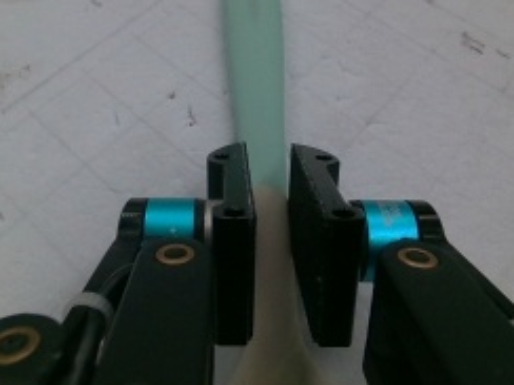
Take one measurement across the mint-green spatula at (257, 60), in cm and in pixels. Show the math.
Real size ≈ 1.6 cm
Edge pixels: (225, 62), (282, 60)
Size in the image = √((282 - 225)² + (62 - 60)²) = 57 px
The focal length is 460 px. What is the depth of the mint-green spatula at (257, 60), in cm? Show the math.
Distance = focal length · real size / size in the image = 460 · 1.6 / 57 = 12.9 cm
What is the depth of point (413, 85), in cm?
13.6
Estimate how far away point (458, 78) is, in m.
0.137
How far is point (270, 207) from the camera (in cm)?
9.8
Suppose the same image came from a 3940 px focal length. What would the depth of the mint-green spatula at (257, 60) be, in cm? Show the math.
Distance = focal length · real size / size in the image = 3940 · 1.6 / 57 = 110.6 cm
